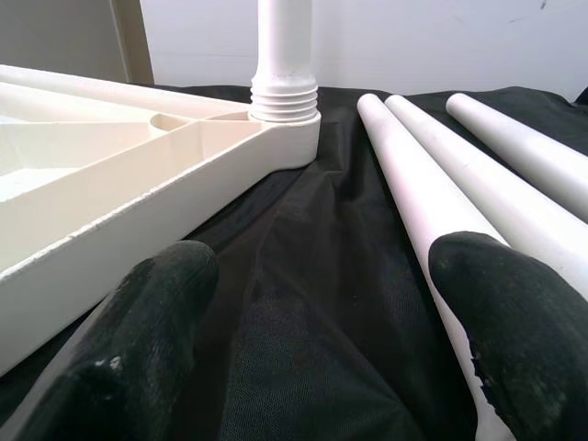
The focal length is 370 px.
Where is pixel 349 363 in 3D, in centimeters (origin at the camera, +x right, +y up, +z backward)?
(1.8, -4.7, -11.8)

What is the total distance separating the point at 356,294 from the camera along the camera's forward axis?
15.1cm

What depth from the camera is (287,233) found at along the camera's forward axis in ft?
0.613

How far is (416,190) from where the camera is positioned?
0.577ft

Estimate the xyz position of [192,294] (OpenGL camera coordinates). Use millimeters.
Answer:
(-22, -17, -80)

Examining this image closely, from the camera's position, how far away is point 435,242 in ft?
0.325

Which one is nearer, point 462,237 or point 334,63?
point 462,237

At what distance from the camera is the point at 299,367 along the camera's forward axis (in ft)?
0.377

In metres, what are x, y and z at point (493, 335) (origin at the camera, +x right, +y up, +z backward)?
(0.039, -0.023, -0.071)

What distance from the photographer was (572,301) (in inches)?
2.57

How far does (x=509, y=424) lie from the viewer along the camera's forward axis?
0.067 meters

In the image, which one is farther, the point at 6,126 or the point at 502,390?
the point at 6,126

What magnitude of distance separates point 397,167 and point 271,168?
0.084 m

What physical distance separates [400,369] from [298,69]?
19.8 centimetres

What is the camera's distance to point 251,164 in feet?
0.720

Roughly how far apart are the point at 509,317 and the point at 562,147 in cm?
21.0

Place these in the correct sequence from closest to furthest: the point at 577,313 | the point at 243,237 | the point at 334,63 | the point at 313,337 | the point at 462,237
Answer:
the point at 577,313
the point at 462,237
the point at 313,337
the point at 243,237
the point at 334,63

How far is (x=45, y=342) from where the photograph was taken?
125 mm

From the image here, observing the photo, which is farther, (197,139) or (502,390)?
(197,139)

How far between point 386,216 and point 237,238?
0.084 meters

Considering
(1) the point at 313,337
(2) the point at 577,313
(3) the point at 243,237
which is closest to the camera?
(2) the point at 577,313

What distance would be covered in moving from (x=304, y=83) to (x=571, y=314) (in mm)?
218

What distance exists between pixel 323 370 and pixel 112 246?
0.088m
